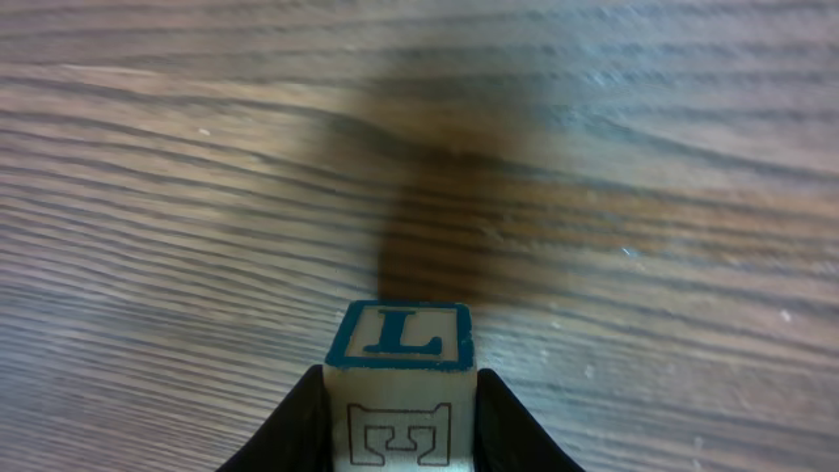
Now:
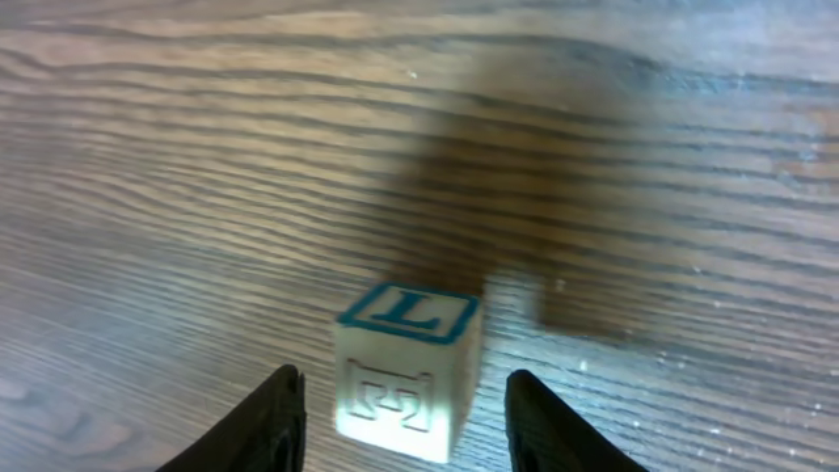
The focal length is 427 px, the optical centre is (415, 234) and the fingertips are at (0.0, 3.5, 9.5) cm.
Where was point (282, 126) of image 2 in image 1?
[87, 170]
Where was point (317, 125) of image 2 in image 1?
[122, 171]
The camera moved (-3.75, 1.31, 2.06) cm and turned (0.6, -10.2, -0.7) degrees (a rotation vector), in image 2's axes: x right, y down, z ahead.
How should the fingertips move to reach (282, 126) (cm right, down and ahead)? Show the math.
Match in image 1: (87, 170)
Lens distortion: small
With the camera's turn undone = (87, 170) rotated by (-0.6, 10.2, 0.7) degrees = (195, 178)
Parallax in x = 195 - 282 = -87 px
Pixels from centre = 195 - 415 = -220 px
Depth = (focal length × move right - pixels from centre × move ahead) / parallax = (427 × (-3.75) - (-220) × 2.06) / (-87) = (-1601.25 - (-453.2)) / (-87) = -1148.05 / (-87) = 13.2 cm
Right of the camera = (x - centre x) × depth / focal length = (282 - 415) × 13.2 / 427 = -4.1 cm
Down from the camera = (y - centre y) × depth / focal length = (126 - 234) × 13.2 / 427 = -3.3 cm
Offset = (right, down, depth) - fingertips = (-4.1, -3.3, 13.2) - (0.0, 3.5, 9.5) = (-4.1, -6.8, 3.7) cm
Between the fingers? no
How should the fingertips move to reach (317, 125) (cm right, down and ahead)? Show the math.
Match in image 1: (122, 171)
Lens distortion: small
With the camera's turn undone = (122, 171) rotated by (-0.6, 10.2, 0.7) degrees = (224, 179)
Parallax in x = 224 - 317 = -93 px
Pixels from centre = 224 - 415 = -191 px
Depth = (focal length × move right - pixels from centre × move ahead) / parallax = (427 × (-3.75) - (-191) × 2.06) / (-93) = (-1601.25 - (-393.46)) / (-93) = -1207.79 / (-93) = 13.0 cm
Right of the camera = (x - centre x) × depth / focal length = (317 - 415) × 13.0 / 427 = -3.0 cm
Down from the camera = (y - centre y) × depth / focal length = (125 - 234) × 13.0 / 427 = -3.3 cm
Offset = (right, down, depth) - fingertips = (-3.0, -3.3, 13.0) - (0.0, 3.5, 9.5) = (-3.0, -6.8, 3.5) cm
Between the fingers? no
